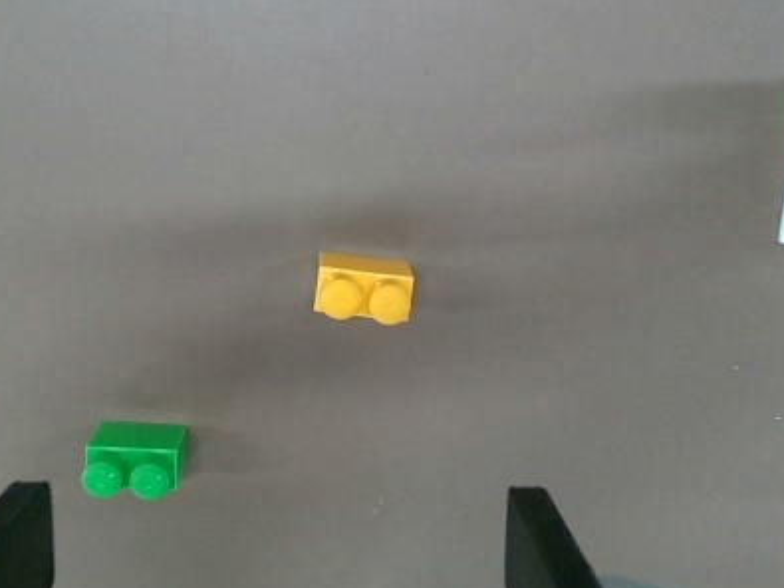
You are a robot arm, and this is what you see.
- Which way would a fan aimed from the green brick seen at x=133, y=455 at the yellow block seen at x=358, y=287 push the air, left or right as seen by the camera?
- right
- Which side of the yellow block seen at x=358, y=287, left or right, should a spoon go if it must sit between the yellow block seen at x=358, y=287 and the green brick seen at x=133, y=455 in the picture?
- left
